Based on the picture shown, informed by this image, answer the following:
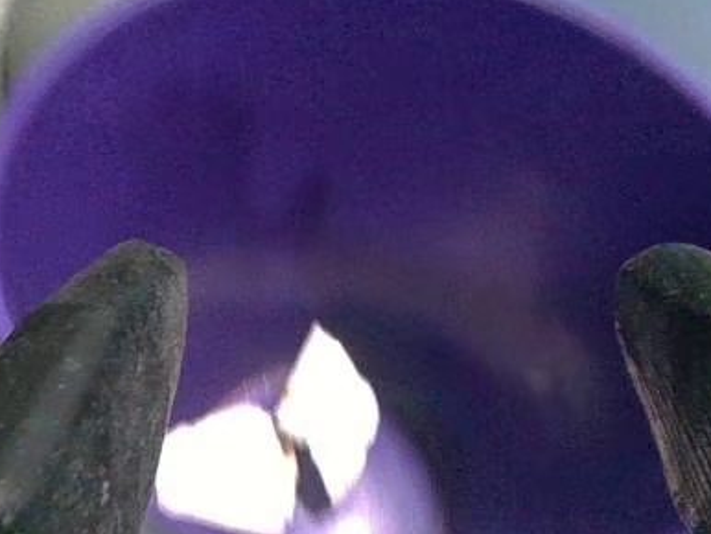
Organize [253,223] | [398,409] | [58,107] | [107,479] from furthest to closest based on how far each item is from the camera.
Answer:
1. [398,409]
2. [253,223]
3. [58,107]
4. [107,479]

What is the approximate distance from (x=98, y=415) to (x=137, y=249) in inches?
1.26

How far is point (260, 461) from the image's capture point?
48.2cm

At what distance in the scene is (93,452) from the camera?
67 millimetres

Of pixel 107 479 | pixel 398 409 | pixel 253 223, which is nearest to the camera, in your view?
pixel 107 479

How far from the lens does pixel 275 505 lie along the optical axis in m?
0.47

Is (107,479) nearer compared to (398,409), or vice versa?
(107,479)

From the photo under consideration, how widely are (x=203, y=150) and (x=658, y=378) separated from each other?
31.1 cm

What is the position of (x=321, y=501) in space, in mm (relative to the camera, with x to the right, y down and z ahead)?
(-22, 153, 489)

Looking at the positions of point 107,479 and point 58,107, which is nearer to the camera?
point 107,479

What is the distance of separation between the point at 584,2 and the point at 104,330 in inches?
13.43

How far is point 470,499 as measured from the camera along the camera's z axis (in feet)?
1.56

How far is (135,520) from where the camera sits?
81 mm

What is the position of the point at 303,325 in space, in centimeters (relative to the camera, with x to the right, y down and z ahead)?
(-3.7, 4.1, 52.6)

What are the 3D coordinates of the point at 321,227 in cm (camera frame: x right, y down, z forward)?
(-2.1, -2.5, 46.0)

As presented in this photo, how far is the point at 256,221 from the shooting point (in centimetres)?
44.4

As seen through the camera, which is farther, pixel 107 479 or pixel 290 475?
pixel 290 475

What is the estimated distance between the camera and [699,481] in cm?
8.2

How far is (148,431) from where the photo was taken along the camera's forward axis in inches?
3.31

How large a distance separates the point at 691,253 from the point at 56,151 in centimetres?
24.0

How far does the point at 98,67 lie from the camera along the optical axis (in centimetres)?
28.7

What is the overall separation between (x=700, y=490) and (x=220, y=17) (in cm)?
29.6

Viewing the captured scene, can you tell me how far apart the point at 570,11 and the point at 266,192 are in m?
0.19
